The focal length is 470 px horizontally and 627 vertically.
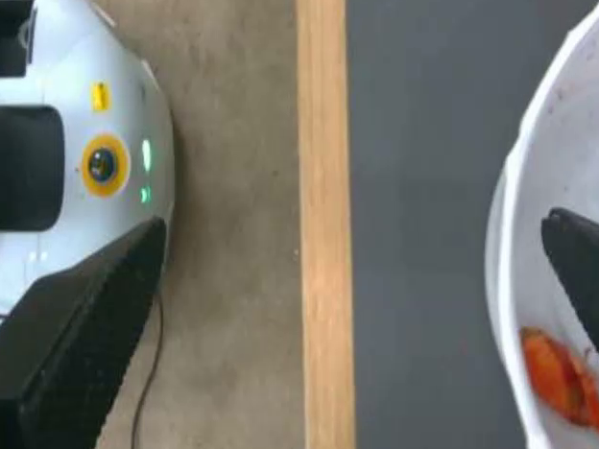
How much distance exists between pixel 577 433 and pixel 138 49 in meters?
1.09

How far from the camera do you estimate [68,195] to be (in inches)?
33.10

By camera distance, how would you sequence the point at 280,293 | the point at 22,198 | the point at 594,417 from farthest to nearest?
the point at 280,293 > the point at 22,198 > the point at 594,417

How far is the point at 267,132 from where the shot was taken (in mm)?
1112

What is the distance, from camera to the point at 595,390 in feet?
0.88

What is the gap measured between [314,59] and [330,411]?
17.1cm

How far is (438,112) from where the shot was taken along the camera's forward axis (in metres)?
0.30

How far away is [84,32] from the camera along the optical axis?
34.32 inches

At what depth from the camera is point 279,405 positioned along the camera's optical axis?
1.11 metres

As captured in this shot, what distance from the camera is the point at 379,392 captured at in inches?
11.69

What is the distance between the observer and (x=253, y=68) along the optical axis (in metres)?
1.11

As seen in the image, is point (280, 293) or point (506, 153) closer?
point (506, 153)

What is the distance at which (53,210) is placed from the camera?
83.8cm

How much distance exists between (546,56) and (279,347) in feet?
2.95

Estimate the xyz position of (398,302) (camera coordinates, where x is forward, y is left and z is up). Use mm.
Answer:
(297, -63, -37)

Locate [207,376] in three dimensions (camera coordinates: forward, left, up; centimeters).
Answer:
(112.1, 21.4, -26.6)

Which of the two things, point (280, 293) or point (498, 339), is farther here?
point (280, 293)

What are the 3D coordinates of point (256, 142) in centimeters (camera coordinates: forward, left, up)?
(111.4, 10.2, 14.9)

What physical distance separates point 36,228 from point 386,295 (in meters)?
0.75

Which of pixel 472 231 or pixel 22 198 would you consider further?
pixel 22 198

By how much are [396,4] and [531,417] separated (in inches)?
7.93

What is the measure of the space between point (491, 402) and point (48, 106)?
83.5cm

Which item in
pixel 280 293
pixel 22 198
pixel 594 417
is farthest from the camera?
pixel 280 293
